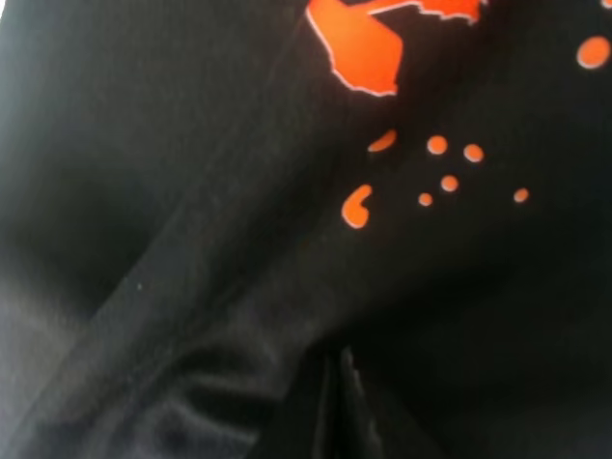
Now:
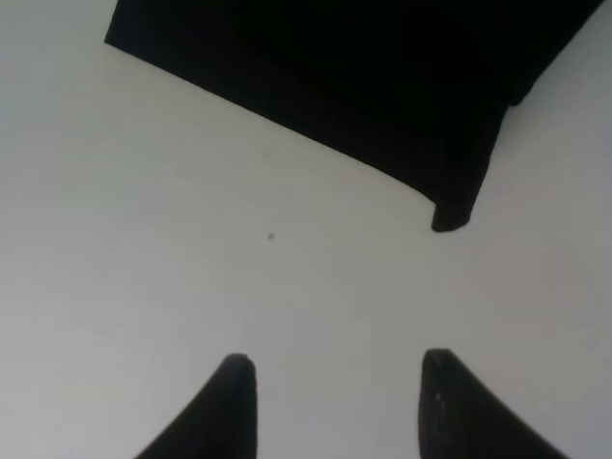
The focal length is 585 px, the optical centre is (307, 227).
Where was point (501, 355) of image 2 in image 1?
out of view
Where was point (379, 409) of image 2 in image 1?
out of view
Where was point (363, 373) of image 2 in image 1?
out of view
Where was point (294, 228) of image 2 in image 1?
out of view
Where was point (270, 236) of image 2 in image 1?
out of view
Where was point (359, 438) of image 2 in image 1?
out of view
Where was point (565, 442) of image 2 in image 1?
out of view
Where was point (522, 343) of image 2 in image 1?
out of view
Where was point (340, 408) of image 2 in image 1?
out of view
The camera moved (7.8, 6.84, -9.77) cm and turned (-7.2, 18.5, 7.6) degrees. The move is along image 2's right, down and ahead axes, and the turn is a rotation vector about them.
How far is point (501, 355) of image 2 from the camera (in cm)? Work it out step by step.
Same point in image 1: out of view, so can't triangulate
Depth by eye ≈ 24.5 cm
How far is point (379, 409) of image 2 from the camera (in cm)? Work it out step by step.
Same point in image 1: out of view, so can't triangulate
Depth by eye ≈ 25.1 cm
